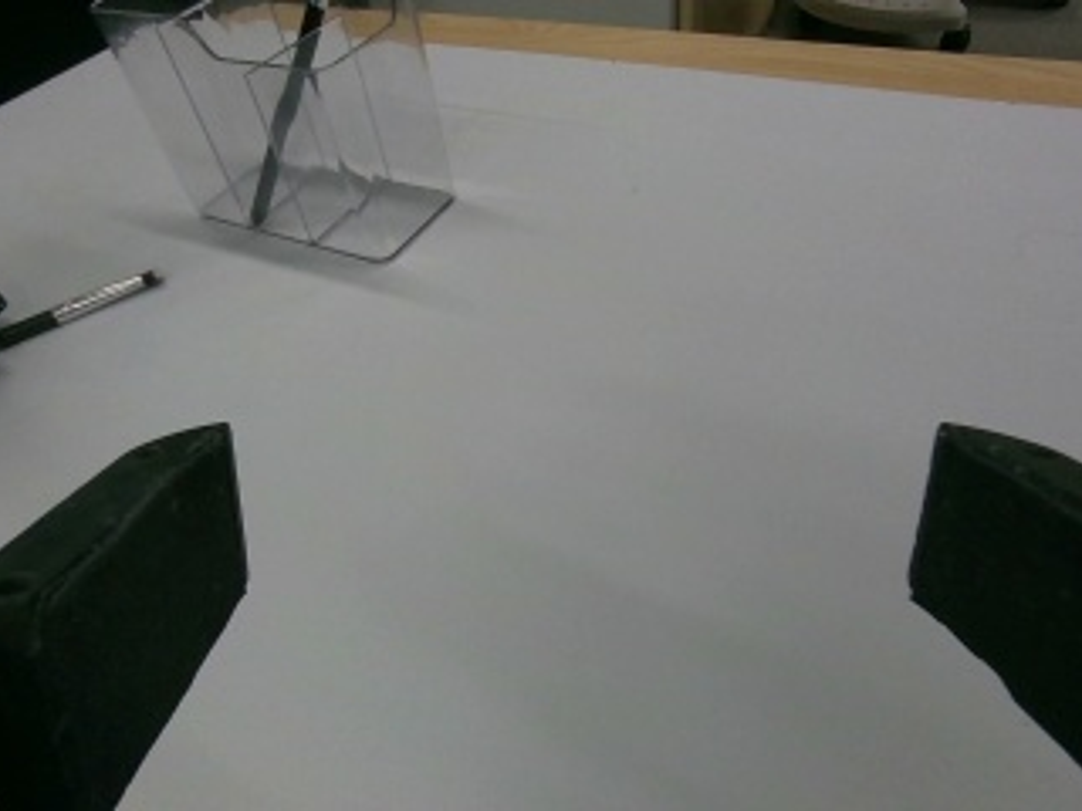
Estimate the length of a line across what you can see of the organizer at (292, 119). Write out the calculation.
True size ≈ 13.4 cm
Edge pixels: (153, 130), (441, 130)
Size in pixels = 441 − 153 = 288 px
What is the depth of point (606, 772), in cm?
16.9
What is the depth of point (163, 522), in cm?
7.3
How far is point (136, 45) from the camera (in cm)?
29.7
